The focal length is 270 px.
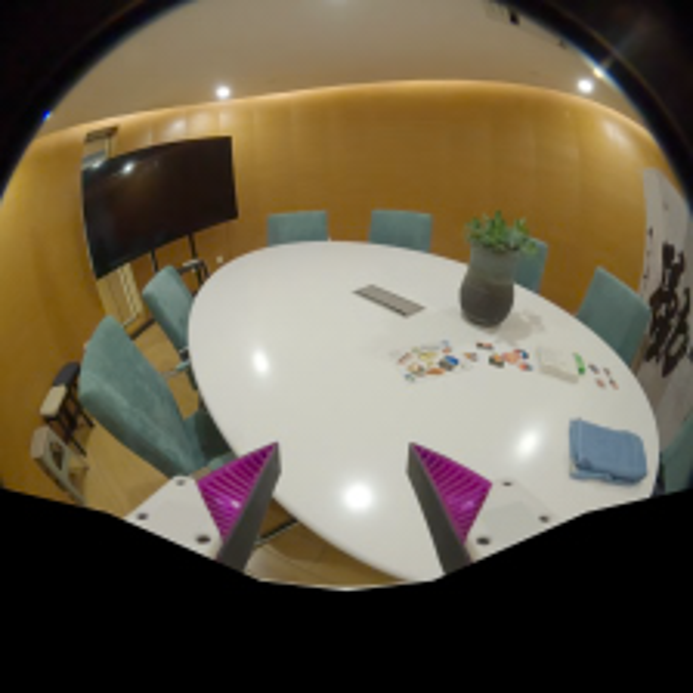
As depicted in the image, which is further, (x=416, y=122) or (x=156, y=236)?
(x=416, y=122)

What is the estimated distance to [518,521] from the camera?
66 millimetres

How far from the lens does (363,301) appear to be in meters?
1.073

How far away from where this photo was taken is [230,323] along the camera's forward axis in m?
0.981

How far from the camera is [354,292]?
1.149 meters

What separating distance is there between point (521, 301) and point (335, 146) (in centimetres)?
292.8

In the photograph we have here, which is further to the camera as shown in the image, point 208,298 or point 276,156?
point 276,156

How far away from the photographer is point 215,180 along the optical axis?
2195mm

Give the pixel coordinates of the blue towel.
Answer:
[607,453]

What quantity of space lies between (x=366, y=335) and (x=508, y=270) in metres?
0.524

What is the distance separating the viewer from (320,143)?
266.9 centimetres

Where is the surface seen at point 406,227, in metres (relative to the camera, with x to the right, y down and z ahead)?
(0.452, -0.890, 1.873)

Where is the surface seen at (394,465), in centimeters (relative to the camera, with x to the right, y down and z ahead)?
(9.2, 23.2, 48.4)

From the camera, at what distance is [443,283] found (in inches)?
47.95

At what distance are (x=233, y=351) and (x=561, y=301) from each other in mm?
3028

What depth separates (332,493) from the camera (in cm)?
44.0

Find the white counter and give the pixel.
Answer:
(326,388)

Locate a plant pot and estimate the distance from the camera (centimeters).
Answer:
[490, 286], 77.8 centimeters

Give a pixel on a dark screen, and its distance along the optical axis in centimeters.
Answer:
[156,196], 171.3 centimeters

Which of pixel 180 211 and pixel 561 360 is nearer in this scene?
pixel 561 360

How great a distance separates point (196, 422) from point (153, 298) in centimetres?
64.0
